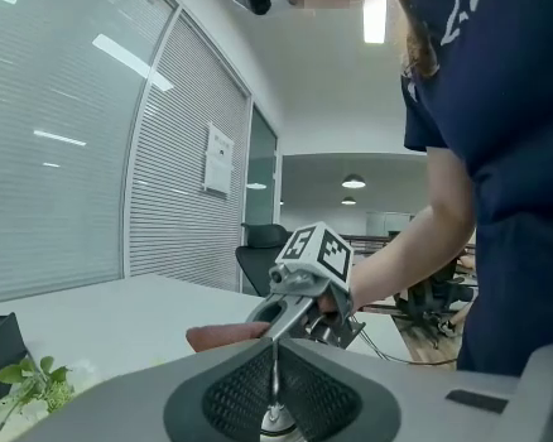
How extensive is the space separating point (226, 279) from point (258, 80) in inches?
83.87

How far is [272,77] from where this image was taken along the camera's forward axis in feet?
7.58

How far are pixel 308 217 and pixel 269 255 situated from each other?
2.48m

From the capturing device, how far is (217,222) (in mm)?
1363

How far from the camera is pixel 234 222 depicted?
158.2cm

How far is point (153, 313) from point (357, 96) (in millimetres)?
3349

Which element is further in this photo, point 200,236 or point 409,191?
point 409,191

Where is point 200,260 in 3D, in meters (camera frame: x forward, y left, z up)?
(1.175, 0.502, -0.254)

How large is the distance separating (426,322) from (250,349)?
2.19 m

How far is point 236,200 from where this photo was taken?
1608 millimetres

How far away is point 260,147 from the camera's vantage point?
84.11 inches

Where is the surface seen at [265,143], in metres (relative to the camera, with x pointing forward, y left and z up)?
(2.277, 0.128, 0.950)

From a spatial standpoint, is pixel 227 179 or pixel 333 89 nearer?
pixel 227 179

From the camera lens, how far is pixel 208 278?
1.25 meters

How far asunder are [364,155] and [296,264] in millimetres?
2839

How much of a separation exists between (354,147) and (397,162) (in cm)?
101.5

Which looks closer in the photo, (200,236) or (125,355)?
(125,355)

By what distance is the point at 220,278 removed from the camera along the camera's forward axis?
4.524 ft

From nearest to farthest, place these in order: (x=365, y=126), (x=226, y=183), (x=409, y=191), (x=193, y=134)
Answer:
(x=193, y=134) → (x=226, y=183) → (x=365, y=126) → (x=409, y=191)

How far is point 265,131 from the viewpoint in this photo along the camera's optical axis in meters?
2.27

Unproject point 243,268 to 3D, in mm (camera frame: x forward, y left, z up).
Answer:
(860, 157, -220)

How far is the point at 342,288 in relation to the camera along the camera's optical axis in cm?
20.6

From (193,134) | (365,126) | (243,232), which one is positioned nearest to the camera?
(193,134)
